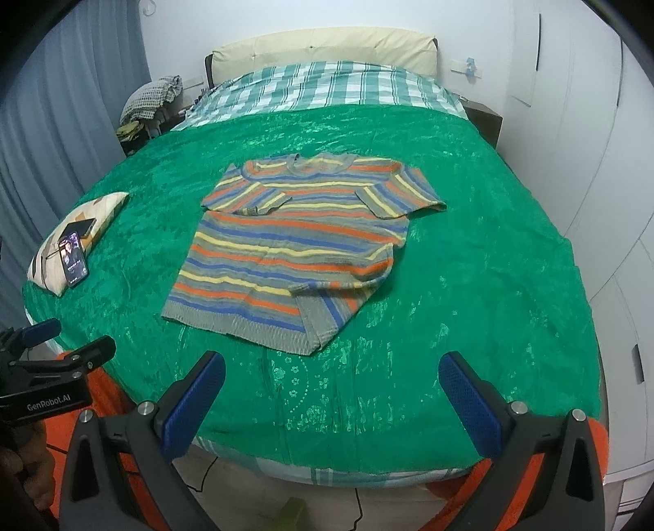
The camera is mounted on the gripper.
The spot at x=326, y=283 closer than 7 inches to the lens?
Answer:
no
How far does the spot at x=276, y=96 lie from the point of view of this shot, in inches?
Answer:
45.4 inches
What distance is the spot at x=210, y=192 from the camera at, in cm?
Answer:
51.5 centimetres
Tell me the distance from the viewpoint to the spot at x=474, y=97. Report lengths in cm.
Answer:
133.8 centimetres
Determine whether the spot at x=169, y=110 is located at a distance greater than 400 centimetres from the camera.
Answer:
no
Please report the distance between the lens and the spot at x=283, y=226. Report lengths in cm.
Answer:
41.2 centimetres
